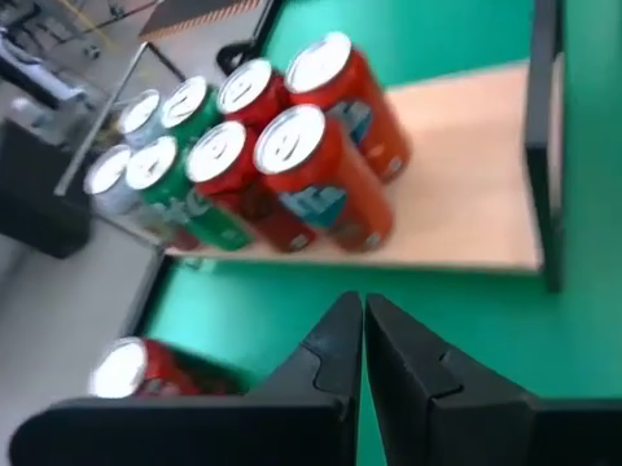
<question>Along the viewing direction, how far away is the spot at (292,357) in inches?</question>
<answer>2.7</answer>
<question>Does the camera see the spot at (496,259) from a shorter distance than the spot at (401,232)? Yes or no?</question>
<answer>Yes</answer>
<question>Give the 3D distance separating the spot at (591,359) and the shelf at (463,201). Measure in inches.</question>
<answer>5.6</answer>
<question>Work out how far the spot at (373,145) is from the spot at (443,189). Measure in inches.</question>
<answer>2.7</answer>
